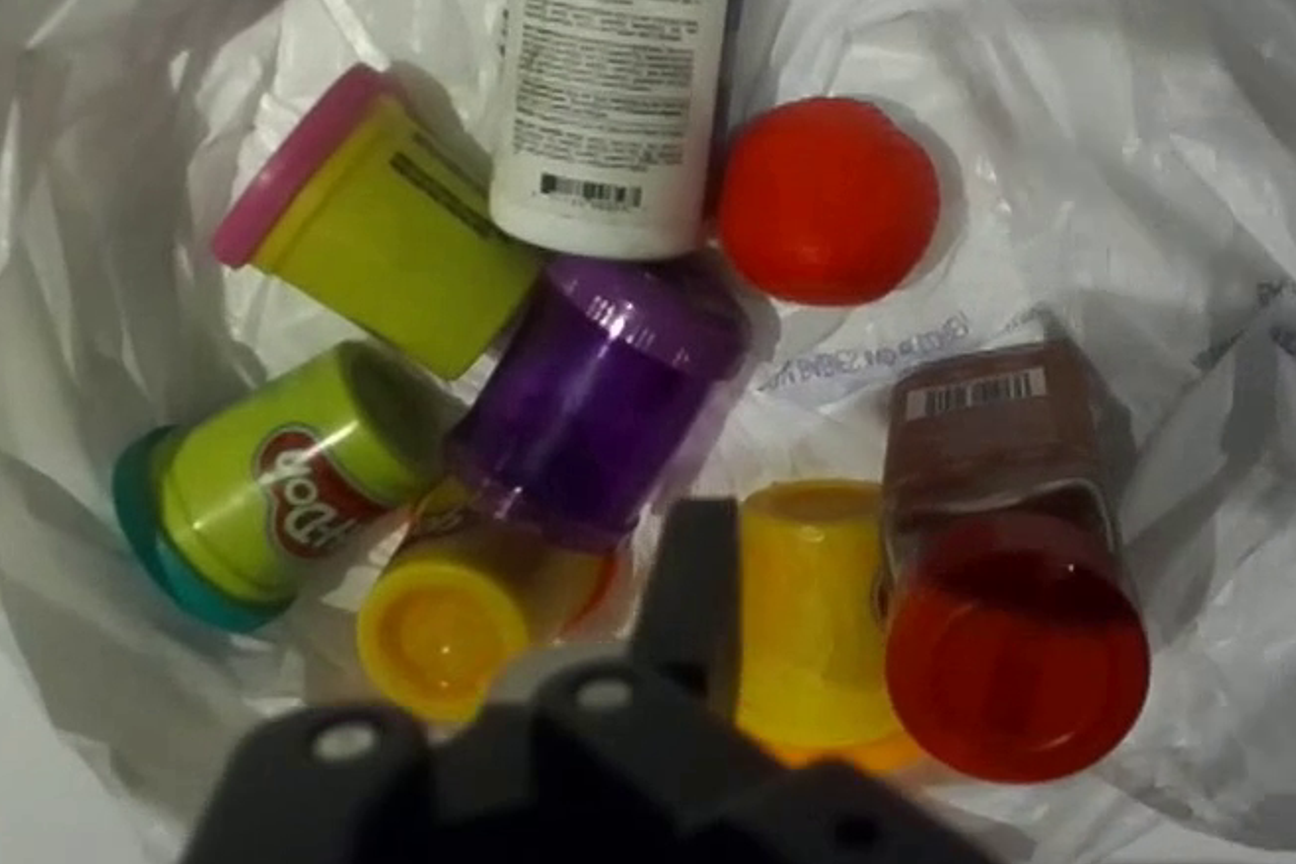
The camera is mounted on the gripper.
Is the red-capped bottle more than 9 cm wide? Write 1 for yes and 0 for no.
0
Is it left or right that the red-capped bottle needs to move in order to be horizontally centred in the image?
left
